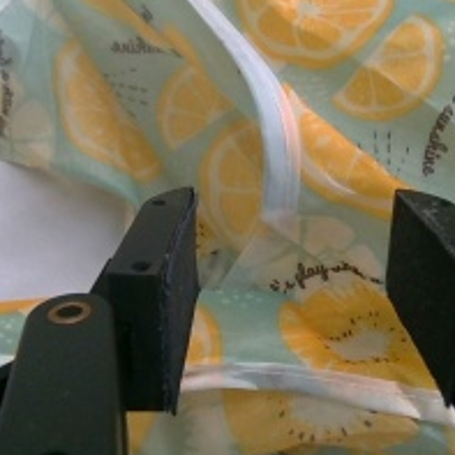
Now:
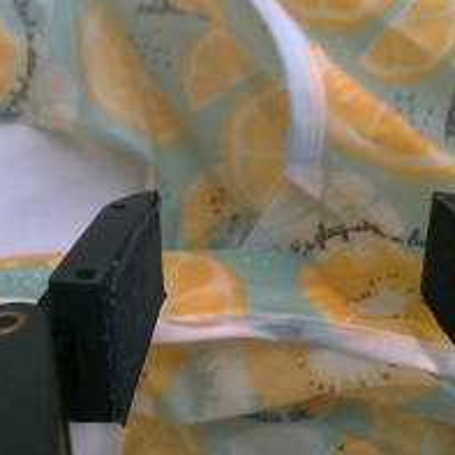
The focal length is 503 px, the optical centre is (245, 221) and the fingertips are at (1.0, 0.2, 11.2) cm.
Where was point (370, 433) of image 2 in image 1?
out of view
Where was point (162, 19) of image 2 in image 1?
[137, 58]
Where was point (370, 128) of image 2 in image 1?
[347, 172]
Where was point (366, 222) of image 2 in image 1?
[345, 263]
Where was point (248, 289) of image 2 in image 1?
[226, 335]
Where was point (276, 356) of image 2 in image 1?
[255, 404]
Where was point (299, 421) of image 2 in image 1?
out of view
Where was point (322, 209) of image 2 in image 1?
[300, 249]
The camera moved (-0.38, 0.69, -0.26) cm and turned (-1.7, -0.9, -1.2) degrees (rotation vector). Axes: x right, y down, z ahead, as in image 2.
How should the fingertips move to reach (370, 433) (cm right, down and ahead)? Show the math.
Match in image 1: out of view, so can't triangulate
Estimated depth ≈ 14.1 cm
Right of the camera = (x − centre x) × depth / focal length = (370 − 245) × 14.1 / 503 = 3.5 cm
Down from the camera = (y − centre y) × depth / focal length = (433 − 221) × 14.1 / 503 = 5.9 cm
Offset = (right, down, depth) − fingertips = (3.5, 5.9, 14.1) − (1.0, 0.2, 11.2) = (2.5, 5.7, 2.9) cm
If I closed now, would that point be between the fingertips? no
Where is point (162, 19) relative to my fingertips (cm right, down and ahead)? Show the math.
Match in image 1: (137, 58)
Lens distortion: small
Corrected for the turn = (137, 58) rotated by (1.7, 0.9, 1.2) degrees = (148, 40)
Shift in y = 40 − 19 = 21 px
Pixels from centre = 40 − 221 = -181 px
Depth = (focal length × move down − pixels from centre × move ahead) / shift = (503 × 0.69 − (-181) × (-0.26)) / 21 = (347.07 − 47.06) / 21 = 300.01 / 21 = 14.3 cm
Right of the camera = (x − centre x) × depth / focal length = (162 − 245) × 14.3 / 503 = -2.4 cm
Down from the camera = (y − centre y) × depth / focal length = (19 − 221) × 14.3 / 503 = -5.7 cm
Offset = (right, down, depth) − fingertips = (-2.4, -5.7, 14.3) − (1.0, 0.2, 11.2) = (-3.4, -5.9, 3.1) cm
If I closed now, would that point be between the fingertips? no
